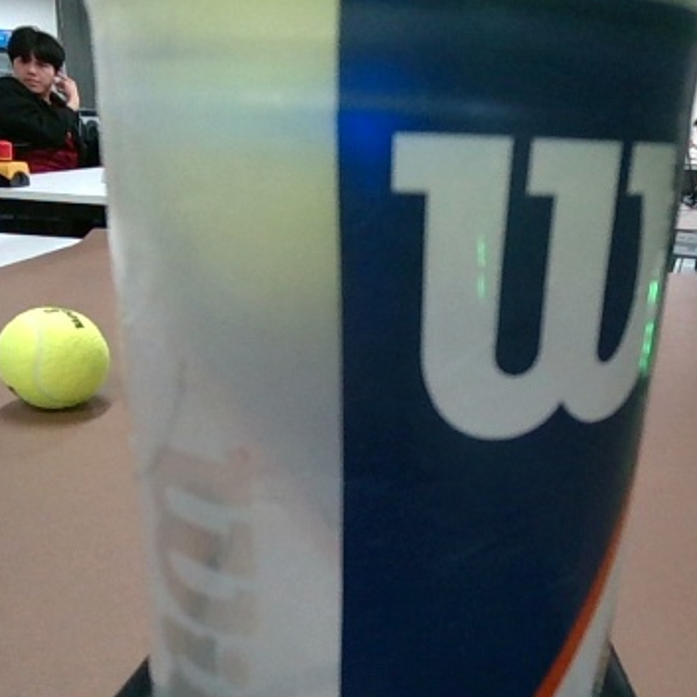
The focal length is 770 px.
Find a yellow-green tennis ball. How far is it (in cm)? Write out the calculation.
Location: (50, 354)
Edge pixels: (51, 309), (51, 407)
Span in pixels = 407 - 309 = 98 px
Actual span: about 6.3 cm
Distance = focal length * actual span / span in pixels = 770 * 6.3 / 98 = 49.5 cm
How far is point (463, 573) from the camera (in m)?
0.08
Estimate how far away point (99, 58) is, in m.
0.08
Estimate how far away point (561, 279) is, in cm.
7.5
